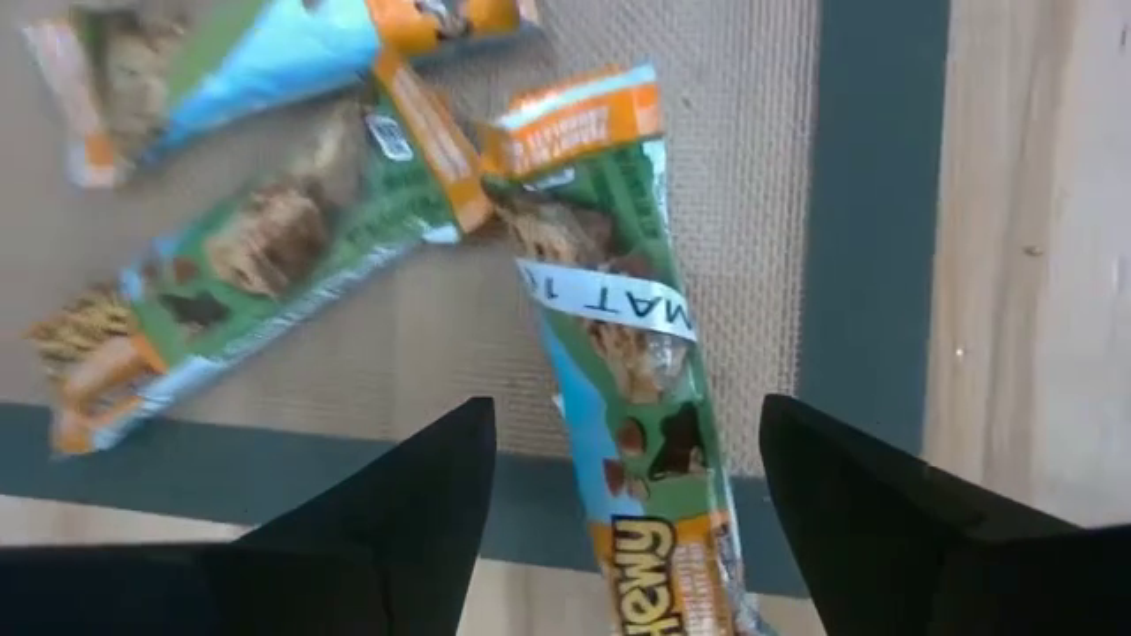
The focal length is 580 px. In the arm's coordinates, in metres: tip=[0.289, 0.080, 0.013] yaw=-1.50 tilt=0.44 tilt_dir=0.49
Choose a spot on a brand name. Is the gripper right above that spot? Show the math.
Brand name: at (642, 582)
Spot straight below the gripper: (630, 415)
Error right in the image ≈ 0.002 m
Error up in the image ≈ -0.032 m
Image right, in the arm's axes = (cos(yaw), sin(yaw)) = (cos(-1.50), sin(-1.50)) = (0.071, -0.997)
Image up, in the arm's axes = (-sin(yaw), cos(yaw)) = (0.997, 0.071)
Move = error right × image right + error up × image up = 0.002 × (0.071, -0.997) + (-0.032) × (0.997, 0.071) = (-0.032, -0.004) m
Target = tip + move = (0.289, 0.080) + (-0.032, -0.004) = (0.257, 0.076) m
Length of the move = √((-0.032)² + (-0.004)²) = 0.032 m
Lined up (within 0.02 m)? 0.032 ≥ 0.02, so no
